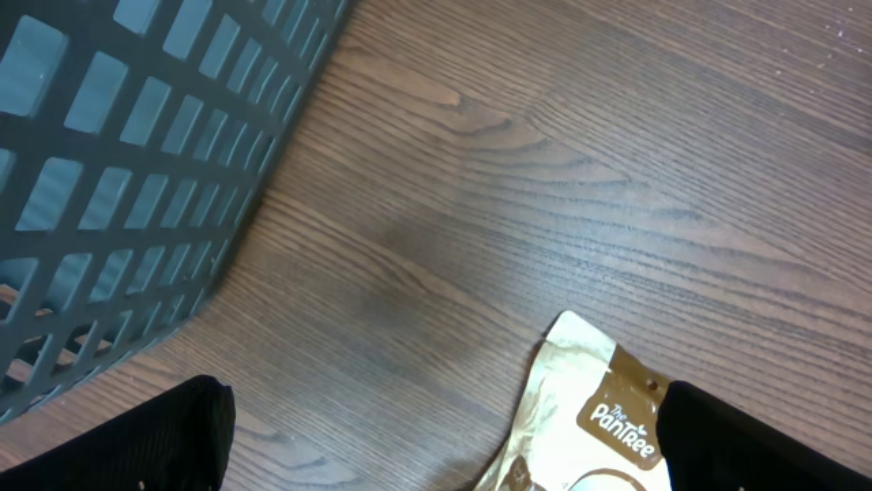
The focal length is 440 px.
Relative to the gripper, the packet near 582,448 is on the right.
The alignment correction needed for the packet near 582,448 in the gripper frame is 0.10 m right and 0.18 m down.
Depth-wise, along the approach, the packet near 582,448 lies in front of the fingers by 0.14 m.
